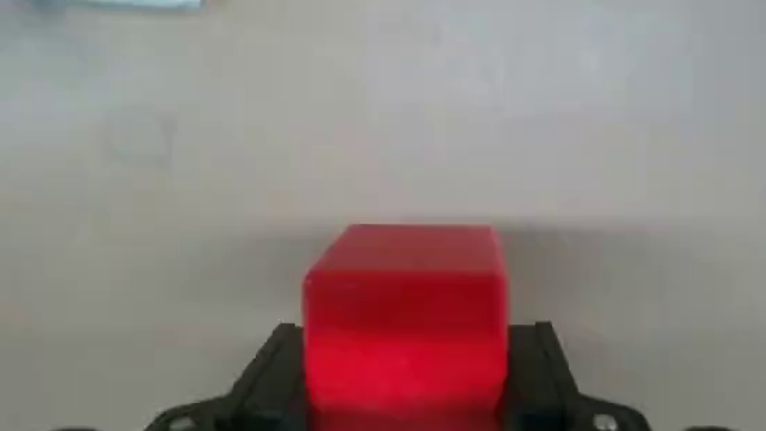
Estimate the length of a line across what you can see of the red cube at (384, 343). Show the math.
Physical size ≈ 4.3 cm
Opposite edges: (306, 343), (506, 343)
Size in the image = 506 - 306 = 200 px
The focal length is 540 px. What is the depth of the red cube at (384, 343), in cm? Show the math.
Depth = focal length * physical size / size in the image = 540 * 4.3 / 200 = 11.6 cm
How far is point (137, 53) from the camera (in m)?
0.224
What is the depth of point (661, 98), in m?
0.211
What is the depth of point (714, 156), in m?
0.211
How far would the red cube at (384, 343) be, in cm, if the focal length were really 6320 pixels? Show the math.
Depth = focal length * physical size / size in the image = 6320 * 4.3 / 200 = 135.9 cm
